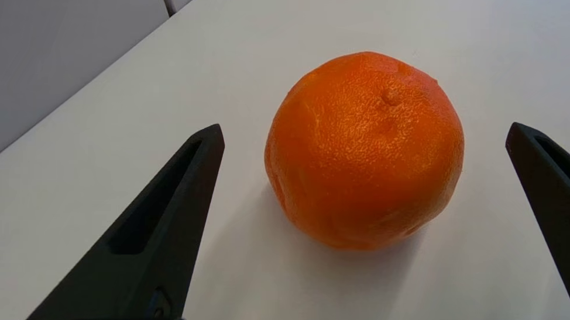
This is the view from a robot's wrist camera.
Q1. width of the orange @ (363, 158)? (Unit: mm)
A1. 72 mm

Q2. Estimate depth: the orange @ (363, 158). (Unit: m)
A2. 0.116 m

